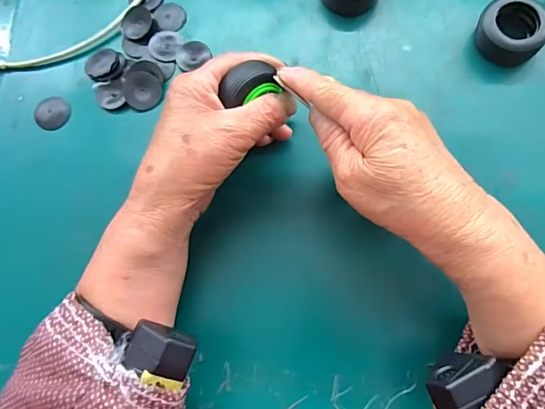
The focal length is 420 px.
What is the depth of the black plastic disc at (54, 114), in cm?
32.5
